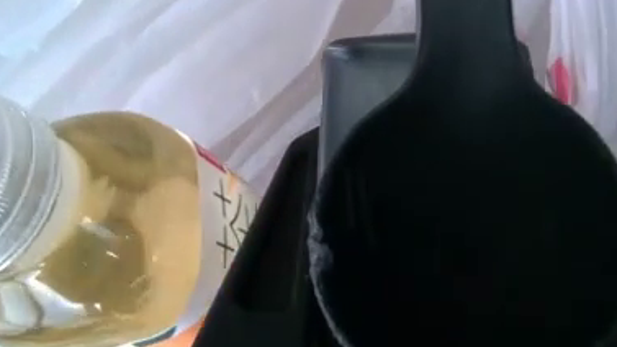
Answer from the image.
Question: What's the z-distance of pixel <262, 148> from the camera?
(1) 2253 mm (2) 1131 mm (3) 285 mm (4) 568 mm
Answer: 3

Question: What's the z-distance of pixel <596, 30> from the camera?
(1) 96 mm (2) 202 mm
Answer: 2

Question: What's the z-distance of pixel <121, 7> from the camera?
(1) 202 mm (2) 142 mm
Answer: 1

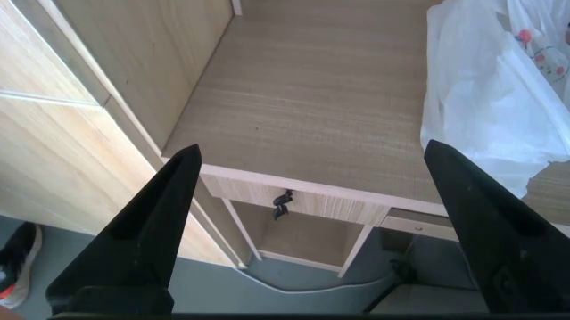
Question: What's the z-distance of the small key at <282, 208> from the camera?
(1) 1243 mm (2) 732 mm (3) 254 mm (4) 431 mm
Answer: 4

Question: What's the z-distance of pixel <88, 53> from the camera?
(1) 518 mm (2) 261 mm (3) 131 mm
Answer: 2

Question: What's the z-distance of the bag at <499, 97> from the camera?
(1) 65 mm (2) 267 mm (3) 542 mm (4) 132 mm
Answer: 2

